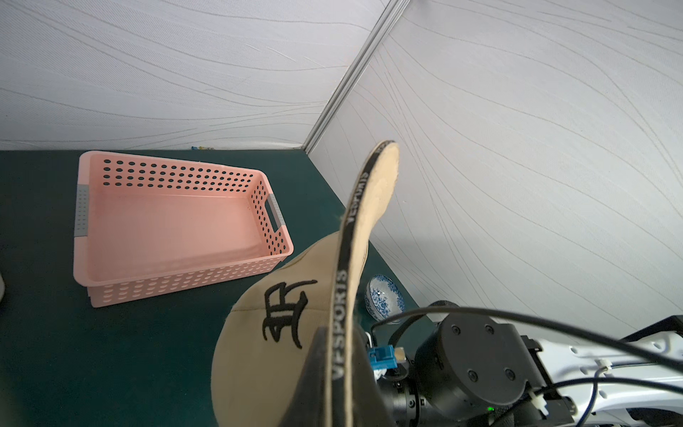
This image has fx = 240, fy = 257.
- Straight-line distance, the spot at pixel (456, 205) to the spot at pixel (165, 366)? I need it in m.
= 0.699
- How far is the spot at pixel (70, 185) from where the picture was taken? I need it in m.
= 0.386
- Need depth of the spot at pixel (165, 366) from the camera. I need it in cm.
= 32.4
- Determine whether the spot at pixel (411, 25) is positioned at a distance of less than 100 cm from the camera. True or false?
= true
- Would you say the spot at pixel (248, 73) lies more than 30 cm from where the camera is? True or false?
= true
